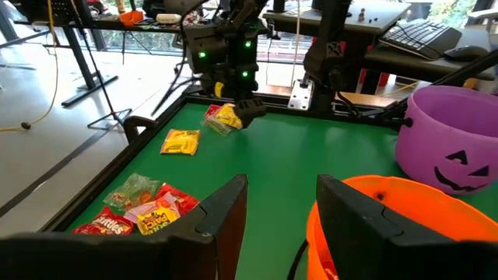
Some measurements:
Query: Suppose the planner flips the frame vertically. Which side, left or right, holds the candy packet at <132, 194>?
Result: left
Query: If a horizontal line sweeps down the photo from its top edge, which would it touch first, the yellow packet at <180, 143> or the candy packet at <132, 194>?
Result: the yellow packet
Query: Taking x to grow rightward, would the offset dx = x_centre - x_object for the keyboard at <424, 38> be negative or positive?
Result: negative
